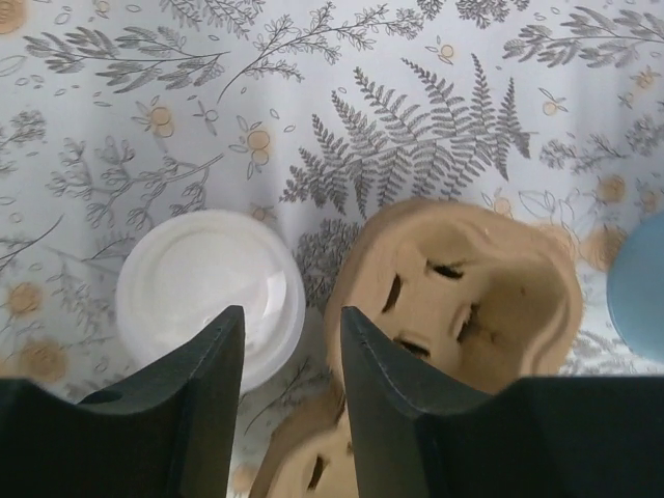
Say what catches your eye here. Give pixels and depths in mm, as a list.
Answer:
- white lid (206, 291): 225 mm

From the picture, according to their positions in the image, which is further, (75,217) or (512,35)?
(512,35)

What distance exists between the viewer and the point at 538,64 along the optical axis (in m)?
0.28

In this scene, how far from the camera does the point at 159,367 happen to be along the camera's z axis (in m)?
0.09

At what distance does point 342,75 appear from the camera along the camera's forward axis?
0.870 feet

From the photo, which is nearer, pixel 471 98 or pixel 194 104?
pixel 194 104

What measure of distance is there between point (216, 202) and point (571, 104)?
0.23m

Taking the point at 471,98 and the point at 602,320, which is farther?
the point at 602,320

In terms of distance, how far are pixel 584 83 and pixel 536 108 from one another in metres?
0.03

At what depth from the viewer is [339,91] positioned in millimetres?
266

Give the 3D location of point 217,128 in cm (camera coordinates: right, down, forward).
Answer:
(-6.7, -7.1, 25.7)

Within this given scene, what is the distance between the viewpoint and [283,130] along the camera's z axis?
26.3 cm

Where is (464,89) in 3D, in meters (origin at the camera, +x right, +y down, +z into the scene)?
(0.079, -0.096, 0.276)

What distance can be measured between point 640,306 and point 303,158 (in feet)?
0.73

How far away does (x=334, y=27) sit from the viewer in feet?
0.86

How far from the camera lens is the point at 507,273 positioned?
0.733ft

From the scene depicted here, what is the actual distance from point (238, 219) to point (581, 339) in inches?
9.31

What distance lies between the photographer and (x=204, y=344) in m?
0.10
